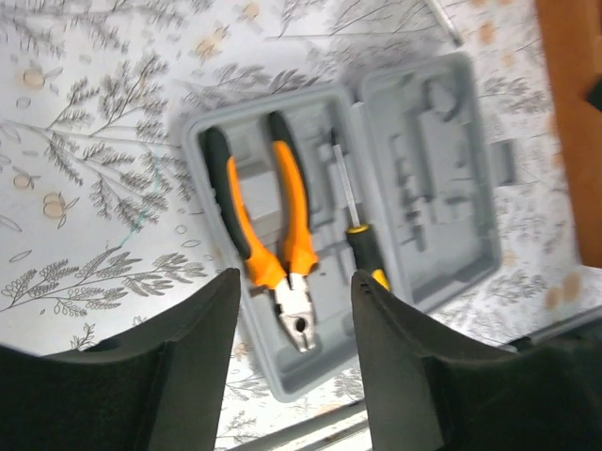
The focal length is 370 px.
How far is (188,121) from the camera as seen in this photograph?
206 mm

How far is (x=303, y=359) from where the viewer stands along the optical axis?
0.896 ft

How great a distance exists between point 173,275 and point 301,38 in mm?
185

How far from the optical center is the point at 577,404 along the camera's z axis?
0.114ft

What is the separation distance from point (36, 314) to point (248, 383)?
14.2 cm

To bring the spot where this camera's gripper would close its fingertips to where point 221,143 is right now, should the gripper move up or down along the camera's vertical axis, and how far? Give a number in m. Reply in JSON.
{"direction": "up", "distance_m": 0.070}

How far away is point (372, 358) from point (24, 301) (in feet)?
0.64

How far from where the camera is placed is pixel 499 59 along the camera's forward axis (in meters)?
0.35

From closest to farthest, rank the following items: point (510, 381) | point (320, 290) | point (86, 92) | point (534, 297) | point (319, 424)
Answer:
point (510, 381) < point (86, 92) < point (320, 290) < point (319, 424) < point (534, 297)

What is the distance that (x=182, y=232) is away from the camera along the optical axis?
0.23 metres

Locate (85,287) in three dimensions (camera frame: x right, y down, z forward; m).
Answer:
(-0.127, 0.033, 0.211)

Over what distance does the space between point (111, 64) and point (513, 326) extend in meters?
0.45

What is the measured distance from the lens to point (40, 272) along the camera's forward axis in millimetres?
200

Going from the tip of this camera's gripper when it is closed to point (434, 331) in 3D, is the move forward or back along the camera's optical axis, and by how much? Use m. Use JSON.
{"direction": "back", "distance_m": 0.064}

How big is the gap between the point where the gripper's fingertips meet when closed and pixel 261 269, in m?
0.09

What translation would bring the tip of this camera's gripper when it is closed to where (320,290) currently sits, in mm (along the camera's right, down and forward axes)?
(16, 25, 113)

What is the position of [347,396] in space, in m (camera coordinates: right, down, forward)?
(0.037, 0.141, 0.307)

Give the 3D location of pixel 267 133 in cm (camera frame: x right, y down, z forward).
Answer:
(-2.3, -6.3, 23.7)

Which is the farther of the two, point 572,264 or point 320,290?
point 572,264

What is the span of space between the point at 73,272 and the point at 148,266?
0.04 m

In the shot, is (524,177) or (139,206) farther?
(524,177)

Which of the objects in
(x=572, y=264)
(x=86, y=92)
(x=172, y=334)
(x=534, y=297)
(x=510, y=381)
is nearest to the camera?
(x=510, y=381)

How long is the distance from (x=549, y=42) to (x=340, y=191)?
299 mm

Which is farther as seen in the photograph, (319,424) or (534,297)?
(534,297)

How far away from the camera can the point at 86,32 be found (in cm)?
19.9

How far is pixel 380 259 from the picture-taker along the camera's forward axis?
0.28m

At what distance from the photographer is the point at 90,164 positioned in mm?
206
